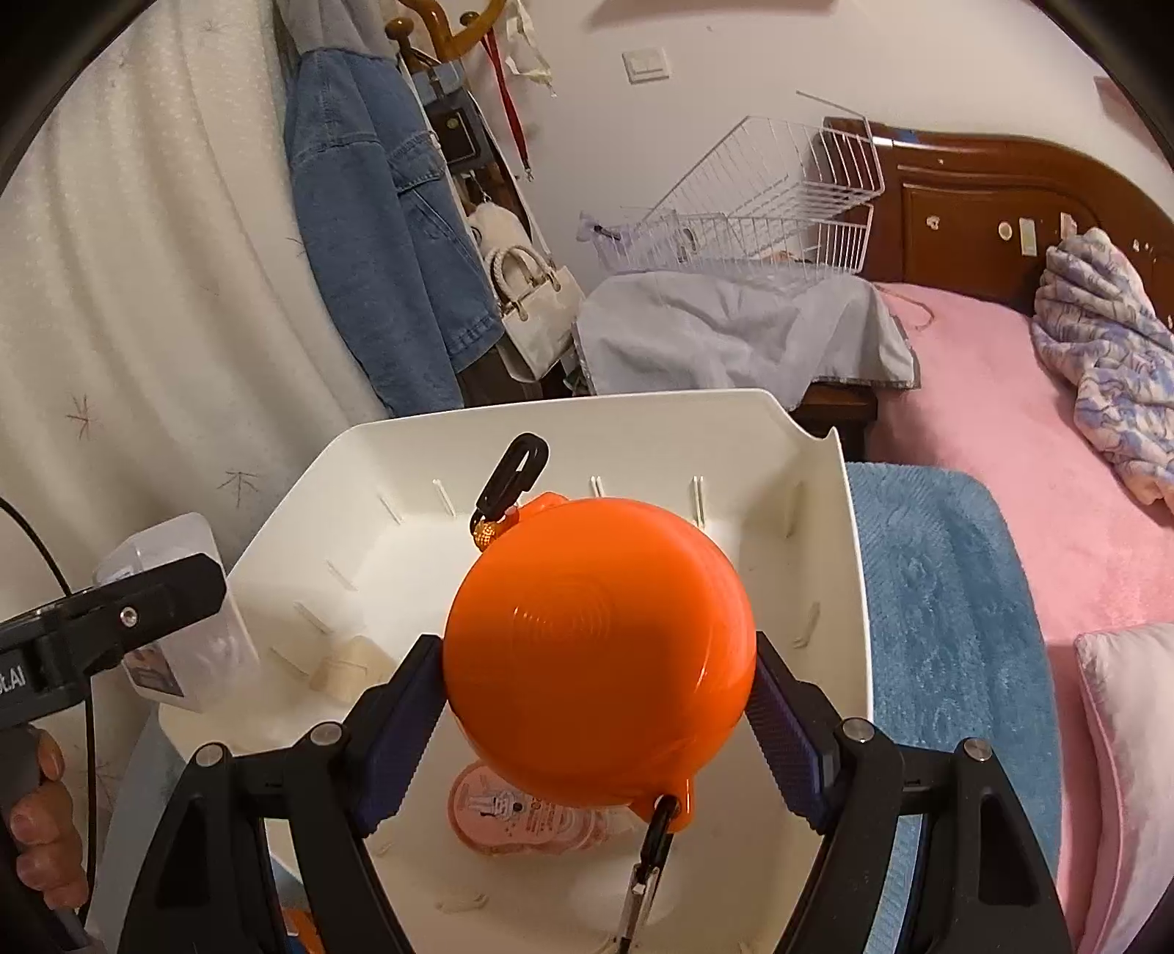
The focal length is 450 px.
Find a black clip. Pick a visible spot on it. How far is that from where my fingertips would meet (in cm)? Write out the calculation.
Where the fingertips would meet: at (598, 641), depth ≈ 12.9 cm
Black clip: at (514, 470), depth ≈ 12.9 cm
Ahead = object depth - fingertip depth = 12.9 - 12.9 = 0.0 cm
Right of the fingertips ≈ -2.4 cm
Down from the fingertips ≈ -5.0 cm
Distance = √(ahead² + right² + down²) = √(0.0² + (-2.4)² + (-5.0)²) = 5.5 cm
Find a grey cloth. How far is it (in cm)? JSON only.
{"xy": [733, 329], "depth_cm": 63.8}
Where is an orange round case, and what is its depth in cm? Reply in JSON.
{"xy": [599, 645], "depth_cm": 8.9}
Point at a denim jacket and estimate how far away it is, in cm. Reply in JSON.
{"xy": [366, 220], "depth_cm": 45.3}
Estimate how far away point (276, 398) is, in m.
0.418
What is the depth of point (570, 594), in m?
0.095
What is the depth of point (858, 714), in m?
0.095
